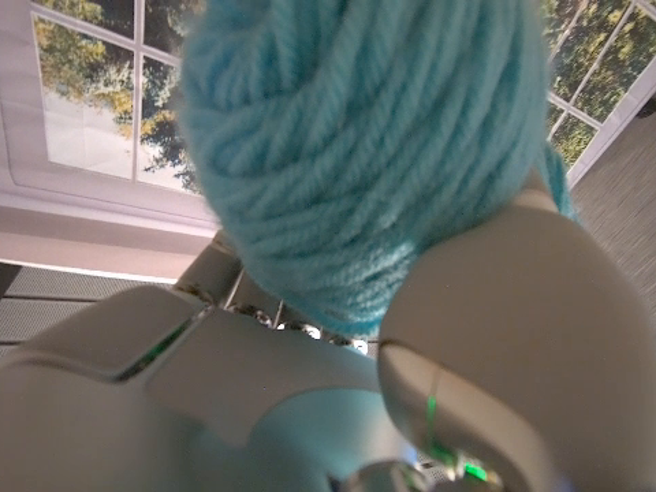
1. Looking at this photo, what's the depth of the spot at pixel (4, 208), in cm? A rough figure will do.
about 54 centimeters
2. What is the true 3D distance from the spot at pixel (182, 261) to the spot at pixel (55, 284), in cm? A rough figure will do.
about 104 centimeters
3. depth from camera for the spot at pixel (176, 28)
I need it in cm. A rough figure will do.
about 46 centimeters
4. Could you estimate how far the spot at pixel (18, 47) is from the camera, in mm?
about 431 millimeters
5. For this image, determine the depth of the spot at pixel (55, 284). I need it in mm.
about 1307 millimeters
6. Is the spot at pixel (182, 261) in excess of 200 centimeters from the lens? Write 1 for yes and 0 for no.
0
